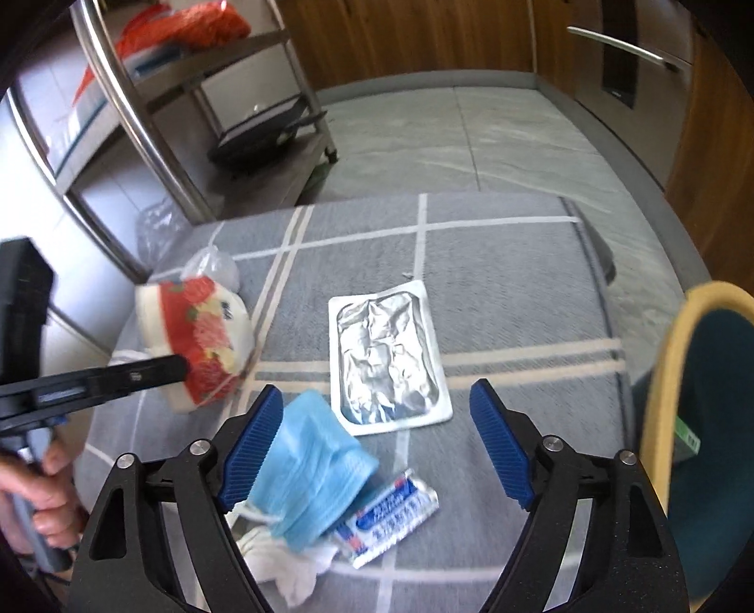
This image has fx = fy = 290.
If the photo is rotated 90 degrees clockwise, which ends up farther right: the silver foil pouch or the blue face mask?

the silver foil pouch

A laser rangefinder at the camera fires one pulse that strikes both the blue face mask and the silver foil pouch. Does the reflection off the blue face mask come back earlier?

yes

